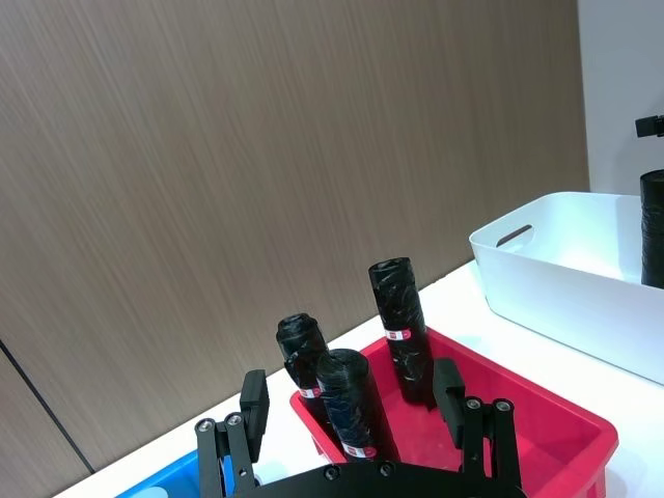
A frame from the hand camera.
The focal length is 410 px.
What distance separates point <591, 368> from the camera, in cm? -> Looks like 43.7 centimetres.
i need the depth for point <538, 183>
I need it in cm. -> Depth: 78.6 centimetres.
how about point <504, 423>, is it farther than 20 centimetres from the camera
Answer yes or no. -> No
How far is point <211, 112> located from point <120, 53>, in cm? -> roughly 11.2 centimetres
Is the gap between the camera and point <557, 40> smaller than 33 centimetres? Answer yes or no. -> No
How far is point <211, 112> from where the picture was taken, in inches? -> It's 19.8 inches away.
